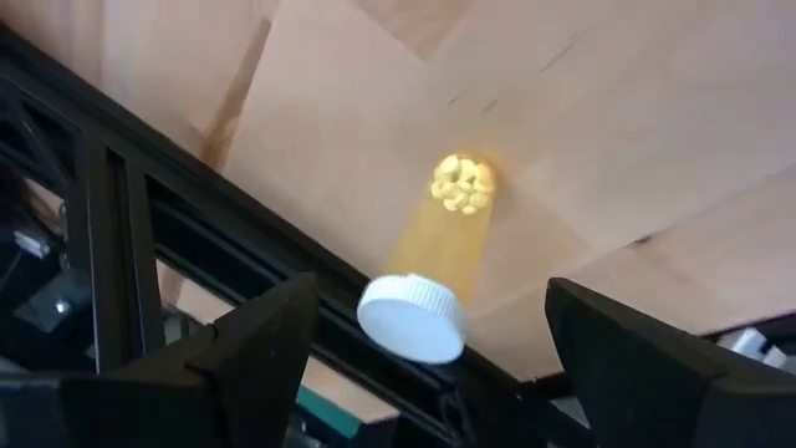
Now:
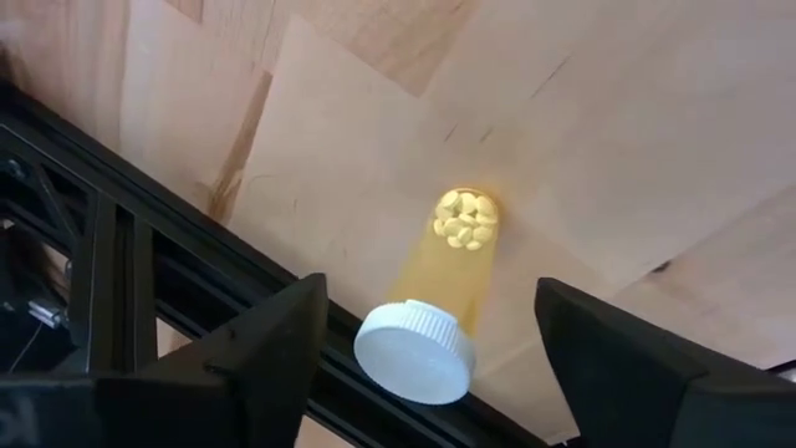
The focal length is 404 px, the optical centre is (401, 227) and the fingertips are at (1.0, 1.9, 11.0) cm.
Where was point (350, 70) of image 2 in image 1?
[354, 25]
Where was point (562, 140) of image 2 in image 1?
[565, 116]
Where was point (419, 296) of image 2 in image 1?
[418, 266]
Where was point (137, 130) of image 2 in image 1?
[121, 67]
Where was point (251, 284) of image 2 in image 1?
[248, 231]
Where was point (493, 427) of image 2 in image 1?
[473, 366]
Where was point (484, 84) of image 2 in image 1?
[493, 54]
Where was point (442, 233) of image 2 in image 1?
[439, 196]
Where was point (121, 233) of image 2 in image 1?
[112, 178]
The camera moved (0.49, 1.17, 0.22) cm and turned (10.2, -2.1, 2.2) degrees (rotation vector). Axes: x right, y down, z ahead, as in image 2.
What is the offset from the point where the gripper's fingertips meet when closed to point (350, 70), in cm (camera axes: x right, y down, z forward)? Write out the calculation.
Match in image 1: (354, 25)
Lens distortion: small
Without the rotation = (354, 25) rotated by (-10.2, 2.1, -2.2) degrees = (366, 110)
Parallax in y = 110 - 70 = 40 px
Pixels from centre = 110 - 227 = -117 px
Depth = (focal length * move down - pixels from centre * move ahead) / parallax = (404 * 1.17 - (-117) * 0.22) / 40 = (472.68 - (-25.74)) / 40 = 498.42 / 40 = 12.5 cm
Right of the camera = (x - centre x) * depth / focal length = (350 - 401) * 12.5 / 404 = -1.6 cm
Down from the camera = (y - centre y) * depth / focal length = (70 - 227) * 12.5 / 404 = -4.9 cm
Offset = (right, down, depth) - fingertips = (-1.6, -4.9, 12.5) - (1.0, 1.9, 11.0) = (-2.6, -6.8, 1.5) cm
Between the fingers? no
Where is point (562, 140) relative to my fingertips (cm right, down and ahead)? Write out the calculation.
Match in image 1: (565, 116)
Lens distortion: small
Without the rotation = (565, 116) rotated by (-10.2, 2.1, -2.2) degrees = (574, 183)
Parallax in y = 183 - 140 = 43 px
Pixels from centre = 183 - 227 = -44 px
Depth = (focal length * move down - pixels from centre * move ahead) / parallax = (404 * 1.17 - (-44) * 0.22) / 43 = (472.68 - (-9.68)) / 43 = 482.36 / 43 = 11.2 cm
Right of the camera = (x - centre x) * depth / focal length = (562 - 401) * 11.2 / 404 = 4.5 cm
Down from the camera = (y - centre y) * depth / focal length = (140 - 227) * 11.2 / 404 = -2.4 cm
Offset = (right, down, depth) - fingertips = (4.5, -2.4, 11.2) - (1.0, 1.9, 11.0) = (3.5, -4.3, 0.2) cm
Between the fingers? no
